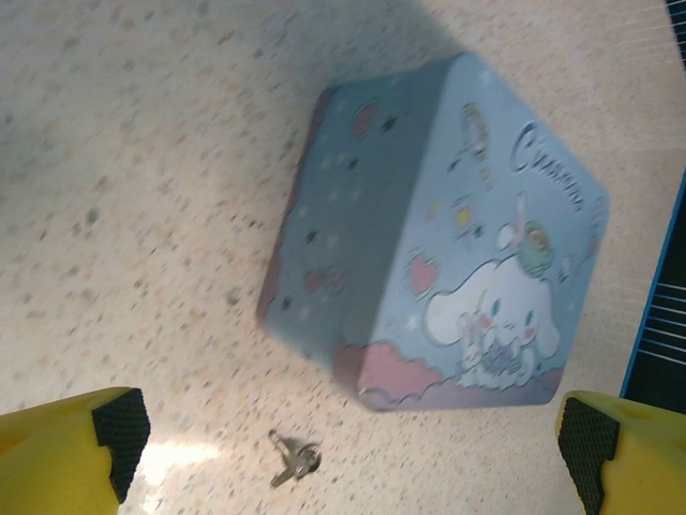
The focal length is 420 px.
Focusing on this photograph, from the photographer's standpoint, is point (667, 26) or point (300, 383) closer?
point (300, 383)

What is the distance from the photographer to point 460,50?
0.823 ft

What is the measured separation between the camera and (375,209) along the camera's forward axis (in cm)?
14.7

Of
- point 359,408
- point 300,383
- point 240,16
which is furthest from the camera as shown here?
point 359,408

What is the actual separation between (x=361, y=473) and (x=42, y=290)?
20.8 cm

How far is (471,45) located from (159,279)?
22.6cm

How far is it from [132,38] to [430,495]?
1.121 feet

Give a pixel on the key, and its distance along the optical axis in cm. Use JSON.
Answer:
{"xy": [292, 459], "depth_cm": 22.0}

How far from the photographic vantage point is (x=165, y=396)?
0.562ft

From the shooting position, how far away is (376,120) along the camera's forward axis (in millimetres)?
158

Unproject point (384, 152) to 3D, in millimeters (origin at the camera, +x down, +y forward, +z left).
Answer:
(-38, 151, -15)

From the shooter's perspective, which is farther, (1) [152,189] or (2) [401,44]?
(2) [401,44]

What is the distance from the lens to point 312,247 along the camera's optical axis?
6.71 inches

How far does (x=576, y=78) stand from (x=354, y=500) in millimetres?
372

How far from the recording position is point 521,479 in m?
0.426

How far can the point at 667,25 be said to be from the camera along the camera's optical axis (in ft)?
1.549

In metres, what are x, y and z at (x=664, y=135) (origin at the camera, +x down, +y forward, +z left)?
(-0.157, 0.535, -0.416)

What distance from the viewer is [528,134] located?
6.79 inches
